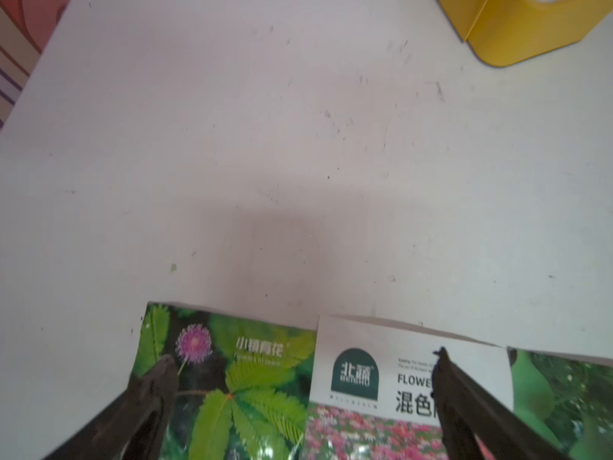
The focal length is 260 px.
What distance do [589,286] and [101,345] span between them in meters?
0.295

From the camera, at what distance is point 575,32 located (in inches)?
7.42

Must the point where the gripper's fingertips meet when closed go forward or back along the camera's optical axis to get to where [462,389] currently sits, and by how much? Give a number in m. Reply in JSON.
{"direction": "back", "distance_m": 0.018}

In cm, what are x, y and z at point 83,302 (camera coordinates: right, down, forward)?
(-13.6, 4.1, 15.3)

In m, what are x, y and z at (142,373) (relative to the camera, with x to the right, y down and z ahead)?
(-0.093, 0.075, 0.143)

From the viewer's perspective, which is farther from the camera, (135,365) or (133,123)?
(133,123)

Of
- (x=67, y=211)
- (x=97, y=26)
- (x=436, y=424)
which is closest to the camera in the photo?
(x=436, y=424)

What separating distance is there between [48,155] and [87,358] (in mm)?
133

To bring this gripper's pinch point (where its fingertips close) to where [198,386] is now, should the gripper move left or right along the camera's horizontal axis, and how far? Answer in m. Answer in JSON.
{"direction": "left", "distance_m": 0.058}

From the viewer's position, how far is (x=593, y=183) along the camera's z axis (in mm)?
177

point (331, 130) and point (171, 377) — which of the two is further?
point (331, 130)

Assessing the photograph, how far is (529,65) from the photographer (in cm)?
19.7

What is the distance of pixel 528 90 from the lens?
19.3 cm

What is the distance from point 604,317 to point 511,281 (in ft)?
0.182

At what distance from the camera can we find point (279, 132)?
0.593 feet

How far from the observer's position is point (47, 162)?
173 mm

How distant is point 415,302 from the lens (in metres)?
0.157

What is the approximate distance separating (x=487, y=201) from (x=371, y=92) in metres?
0.107

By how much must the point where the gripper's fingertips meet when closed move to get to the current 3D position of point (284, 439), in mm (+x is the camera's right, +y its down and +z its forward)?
(-10, 55, 41)

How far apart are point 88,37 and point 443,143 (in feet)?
0.927

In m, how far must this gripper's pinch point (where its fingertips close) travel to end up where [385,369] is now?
0.073

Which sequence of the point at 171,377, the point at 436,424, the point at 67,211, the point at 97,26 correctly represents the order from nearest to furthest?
the point at 171,377 < the point at 436,424 < the point at 67,211 < the point at 97,26

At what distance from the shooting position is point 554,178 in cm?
17.7

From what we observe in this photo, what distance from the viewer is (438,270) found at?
0.531 feet

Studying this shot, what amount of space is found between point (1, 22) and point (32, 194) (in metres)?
0.151

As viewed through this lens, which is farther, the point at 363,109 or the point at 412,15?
the point at 412,15

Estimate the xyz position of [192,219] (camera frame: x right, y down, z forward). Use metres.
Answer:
(-0.075, -0.007, 0.166)
